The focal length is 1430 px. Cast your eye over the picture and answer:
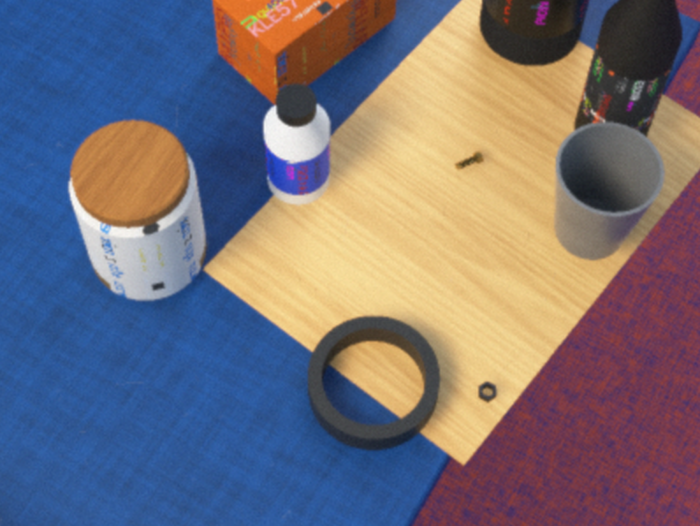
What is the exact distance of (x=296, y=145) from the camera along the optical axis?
106.5cm

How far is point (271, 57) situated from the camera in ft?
3.68

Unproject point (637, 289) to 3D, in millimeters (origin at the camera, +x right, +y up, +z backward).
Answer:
(403, -37, -2003)

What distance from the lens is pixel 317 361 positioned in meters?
1.05

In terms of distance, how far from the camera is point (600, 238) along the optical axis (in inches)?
42.27

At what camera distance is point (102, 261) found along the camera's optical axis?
3.456 feet

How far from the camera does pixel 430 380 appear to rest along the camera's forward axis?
41.18 inches

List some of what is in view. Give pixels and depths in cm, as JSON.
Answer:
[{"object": "jar", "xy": [138, 210], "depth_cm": 99.0}, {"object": "cup", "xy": [604, 182], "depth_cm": 112.0}]

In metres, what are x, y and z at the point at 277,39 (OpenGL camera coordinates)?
(-0.057, 0.175, -1.117)

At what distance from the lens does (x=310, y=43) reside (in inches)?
44.93

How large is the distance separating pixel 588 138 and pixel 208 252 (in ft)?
1.00

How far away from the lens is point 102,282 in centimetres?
109.8
